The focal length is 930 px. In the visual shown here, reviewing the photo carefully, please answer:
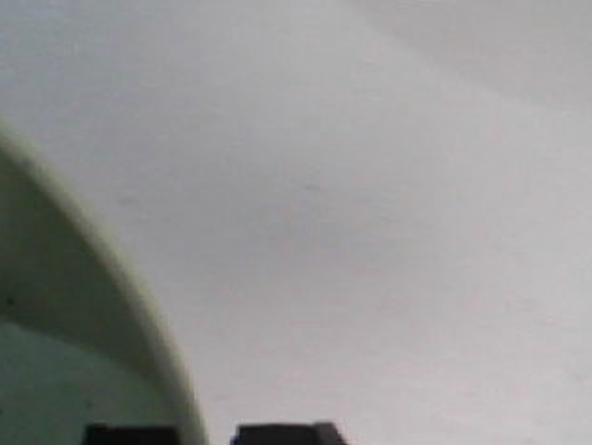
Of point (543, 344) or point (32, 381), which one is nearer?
point (32, 381)

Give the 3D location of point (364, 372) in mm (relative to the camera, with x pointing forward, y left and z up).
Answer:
(228, -17, -36)

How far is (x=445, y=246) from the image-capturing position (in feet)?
0.763

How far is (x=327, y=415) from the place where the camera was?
0.743 feet

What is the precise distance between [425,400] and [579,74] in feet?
0.291

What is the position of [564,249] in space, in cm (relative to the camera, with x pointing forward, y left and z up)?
(23.5, -6.5, -0.7)

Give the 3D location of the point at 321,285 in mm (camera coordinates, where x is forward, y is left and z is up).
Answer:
(229, -6, -16)

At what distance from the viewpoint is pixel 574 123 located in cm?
23.8

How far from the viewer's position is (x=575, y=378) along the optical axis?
232 mm

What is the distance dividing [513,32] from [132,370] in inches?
4.92

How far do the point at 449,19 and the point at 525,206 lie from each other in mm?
50

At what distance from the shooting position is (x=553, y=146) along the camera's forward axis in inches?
9.35

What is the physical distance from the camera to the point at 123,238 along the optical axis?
0.227 metres

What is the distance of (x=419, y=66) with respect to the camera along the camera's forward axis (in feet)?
0.776

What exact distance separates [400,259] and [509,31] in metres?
0.063

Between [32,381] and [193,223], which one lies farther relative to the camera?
[193,223]

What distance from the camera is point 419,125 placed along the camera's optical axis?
0.771 ft

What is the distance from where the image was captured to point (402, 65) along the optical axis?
23.6cm

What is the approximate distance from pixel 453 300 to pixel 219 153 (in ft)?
0.221

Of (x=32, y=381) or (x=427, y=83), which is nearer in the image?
(x=32, y=381)
